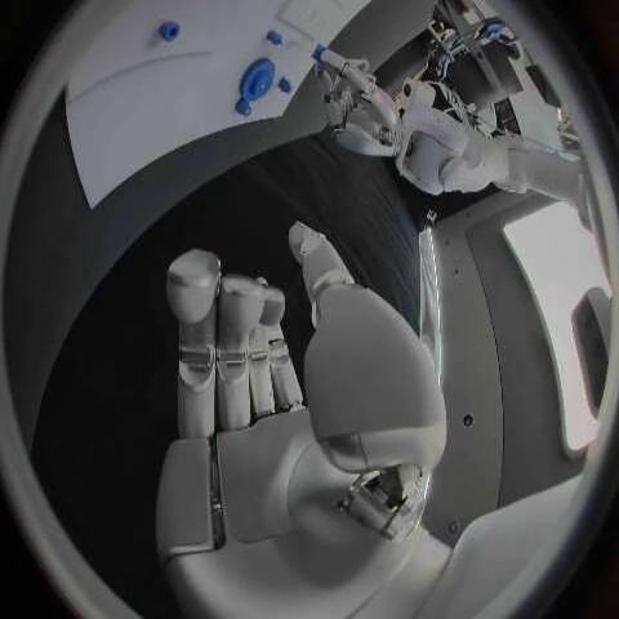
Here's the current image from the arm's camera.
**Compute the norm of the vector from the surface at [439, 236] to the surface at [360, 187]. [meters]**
Best guess: 1.91m.

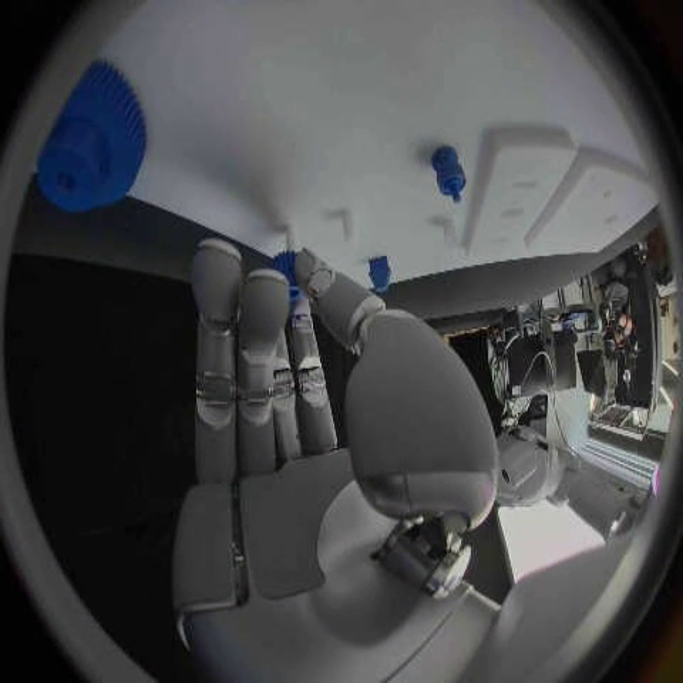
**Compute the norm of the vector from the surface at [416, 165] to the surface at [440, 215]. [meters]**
Best guess: 0.05m.

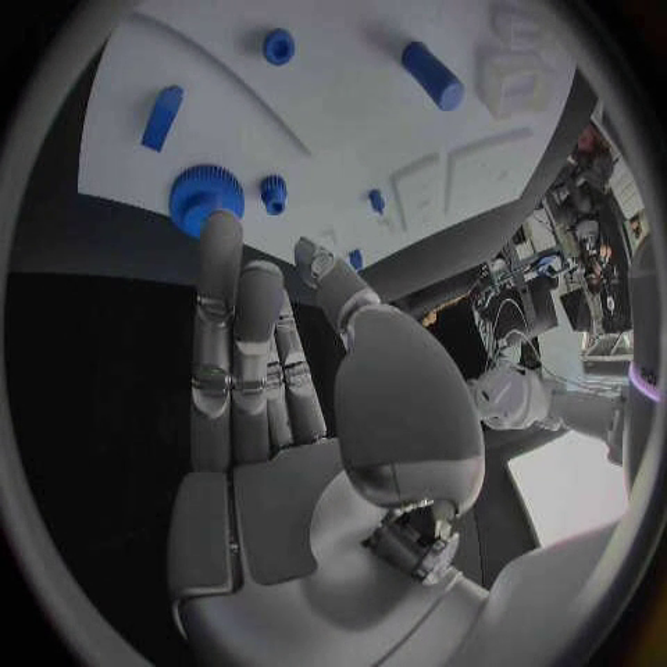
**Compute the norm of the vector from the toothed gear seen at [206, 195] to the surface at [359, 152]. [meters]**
Best guess: 0.12m.

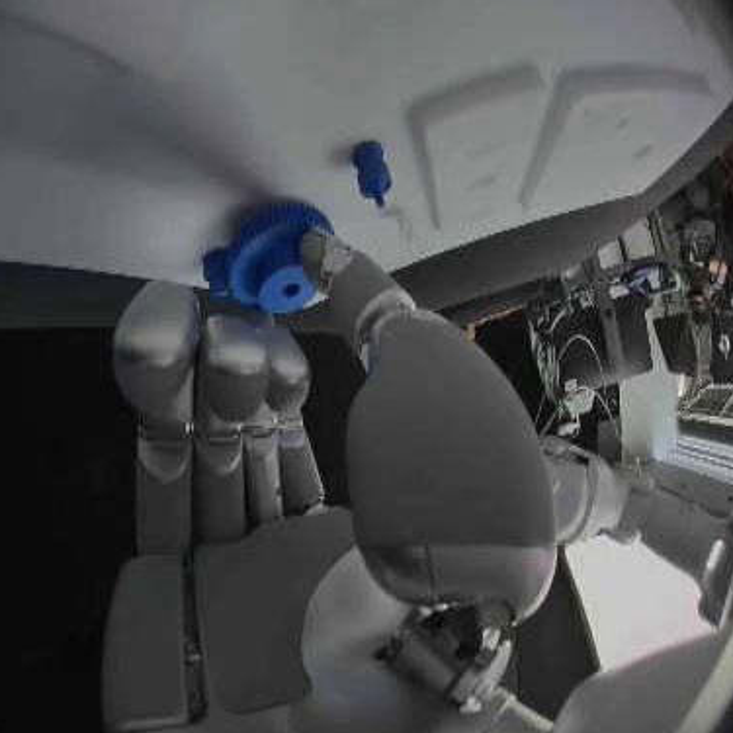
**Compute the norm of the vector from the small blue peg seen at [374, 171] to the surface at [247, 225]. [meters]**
Best guess: 0.06m.

